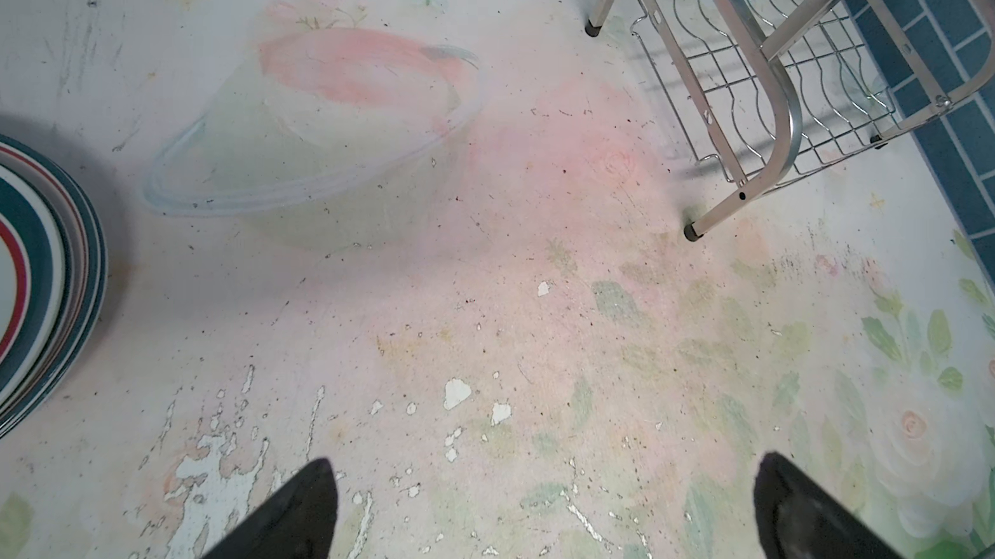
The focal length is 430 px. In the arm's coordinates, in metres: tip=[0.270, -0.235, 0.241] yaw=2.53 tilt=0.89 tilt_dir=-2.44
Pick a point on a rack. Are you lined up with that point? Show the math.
Rack: pixel (756, 47)
Spot straight below the gripper: (448, 421)
Gap right in the image ≈ 0.167 m
Gap up in the image ≈ 0.213 m
Image right, in the arm's axes = (cos(yaw), sin(yaw)) = (cos(2.53), sin(2.53)) = (-0.819, 0.574)
Image up, in the arm's axes = (-sin(yaw), cos(yaw)) = (-0.574, -0.819)
Move = gap right · image right + gap up · image up = 0.167 · (-0.819, 0.574) + 0.213 · (-0.574, -0.819) = (-0.259, -0.079) m
New position = tip + move = (0.270, -0.235) + (-0.259, -0.079) = (0.011, -0.314) m
Distance to move = √((-0.259)² + (-0.079)²) = 0.271 m
Lined up (within 0.02 m)? 0.271 ≥ 0.02, so no
